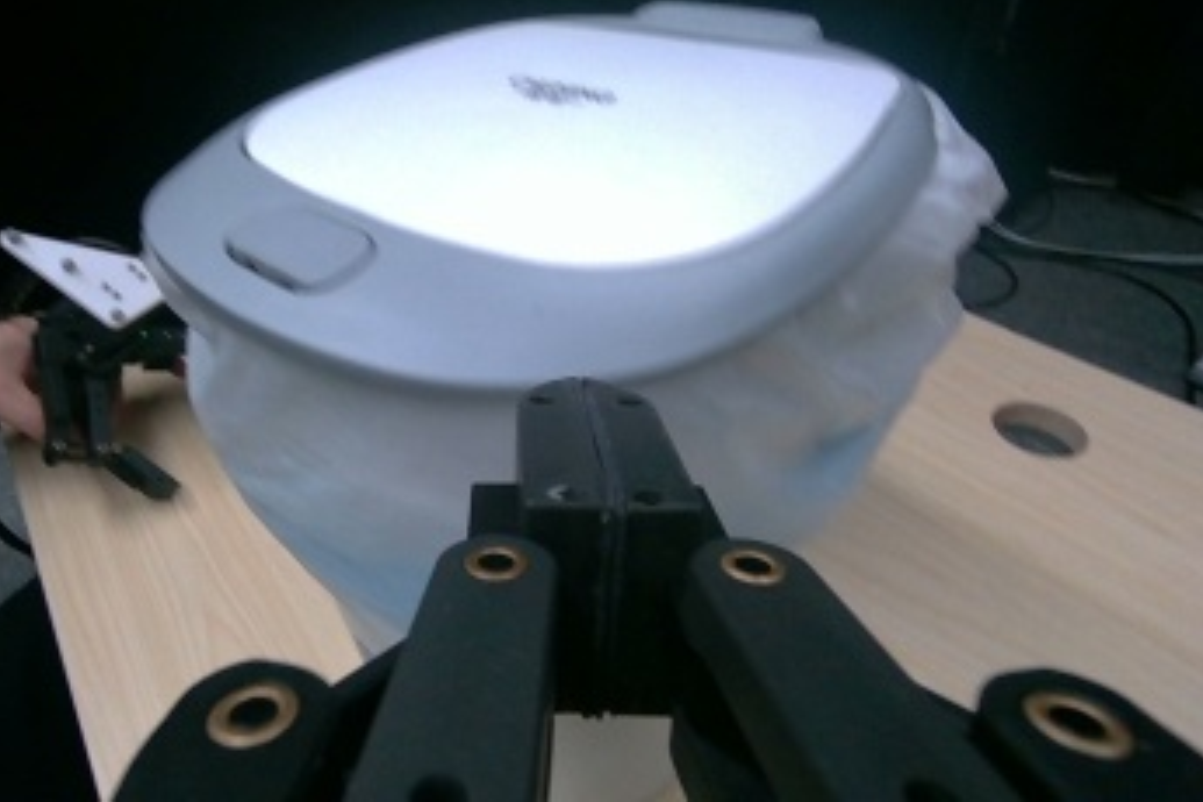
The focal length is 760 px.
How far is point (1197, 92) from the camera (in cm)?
180.1
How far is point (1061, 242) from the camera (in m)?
1.888
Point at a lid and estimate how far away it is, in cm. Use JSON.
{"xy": [653, 224], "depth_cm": 16.0}
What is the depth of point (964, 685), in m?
0.331
